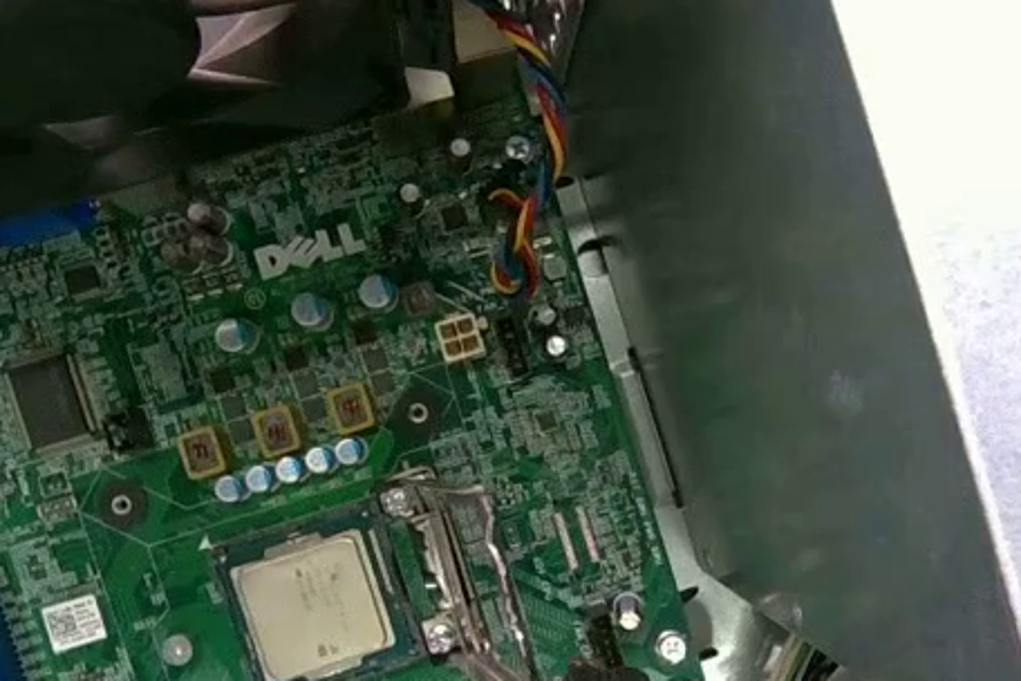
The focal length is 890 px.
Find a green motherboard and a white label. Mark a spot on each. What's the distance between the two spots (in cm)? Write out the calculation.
Green motherboard: pixel (303, 489), depth: about 21.8 cm
White label: pixel (72, 619), depth: about 21.4 cm
Gap in the image plane: about 6.3 cm
Depth gap = 21.8 - 21.4 = 0.4 cm
Total distance = sqrt(gap in the image plane^2 + depth gap^2) = sqrt(6.3^2 + 0.4^2) = 6.3 cm
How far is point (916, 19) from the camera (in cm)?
8.7
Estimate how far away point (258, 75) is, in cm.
15.8
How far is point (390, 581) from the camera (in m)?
0.22
